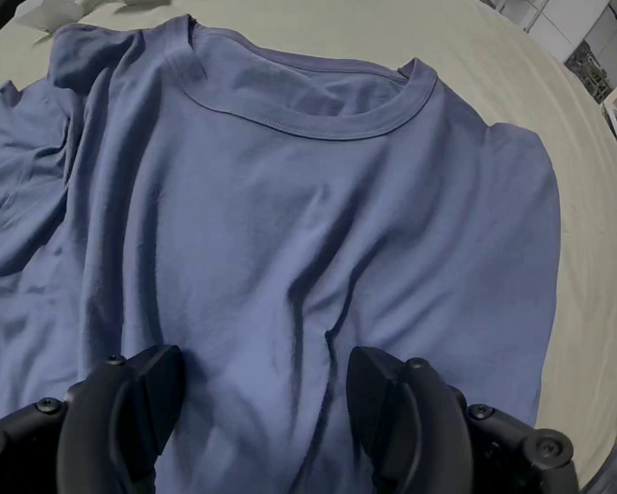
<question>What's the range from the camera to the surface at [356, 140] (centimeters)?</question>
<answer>17.0 cm</answer>
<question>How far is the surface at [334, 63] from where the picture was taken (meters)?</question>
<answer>0.188 m</answer>
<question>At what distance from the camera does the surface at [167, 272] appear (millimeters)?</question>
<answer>143 mm</answer>
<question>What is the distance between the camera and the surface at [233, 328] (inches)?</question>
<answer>5.5 in</answer>
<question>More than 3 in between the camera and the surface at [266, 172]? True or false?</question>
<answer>true</answer>
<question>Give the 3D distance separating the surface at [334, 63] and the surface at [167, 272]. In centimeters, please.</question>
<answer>21.0 cm</answer>
